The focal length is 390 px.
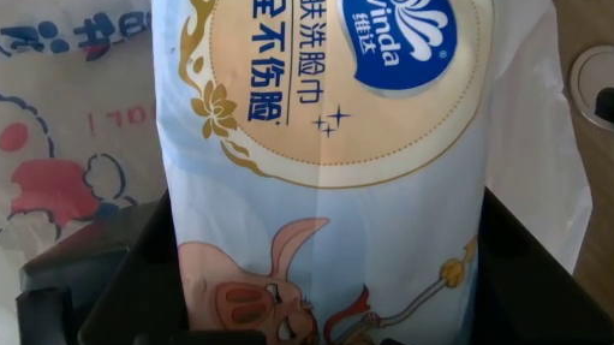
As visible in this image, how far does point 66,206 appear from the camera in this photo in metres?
0.215

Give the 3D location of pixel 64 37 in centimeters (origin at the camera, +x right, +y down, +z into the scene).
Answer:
(-13.9, -7.7, 21.2)

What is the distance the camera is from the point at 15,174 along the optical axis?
20.7 cm

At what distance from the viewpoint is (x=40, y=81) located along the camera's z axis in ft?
0.687

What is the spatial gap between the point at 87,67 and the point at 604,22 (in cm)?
36.4

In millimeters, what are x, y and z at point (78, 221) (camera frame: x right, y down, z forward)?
(-131, 28, 216)

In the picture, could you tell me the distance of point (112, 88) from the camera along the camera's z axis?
0.230 metres

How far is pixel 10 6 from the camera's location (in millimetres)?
187

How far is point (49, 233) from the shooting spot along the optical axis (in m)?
0.210

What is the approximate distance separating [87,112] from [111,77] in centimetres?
2.6

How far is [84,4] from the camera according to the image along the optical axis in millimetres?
210

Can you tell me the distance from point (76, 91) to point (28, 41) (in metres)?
0.035

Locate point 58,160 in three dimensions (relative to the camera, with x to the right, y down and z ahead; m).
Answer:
(-0.144, -0.007, 0.217)

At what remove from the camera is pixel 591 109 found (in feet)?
0.936

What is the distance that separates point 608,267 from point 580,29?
170 mm

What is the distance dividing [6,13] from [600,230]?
37.9cm

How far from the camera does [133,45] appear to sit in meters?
0.234

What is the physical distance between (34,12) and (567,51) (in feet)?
1.149
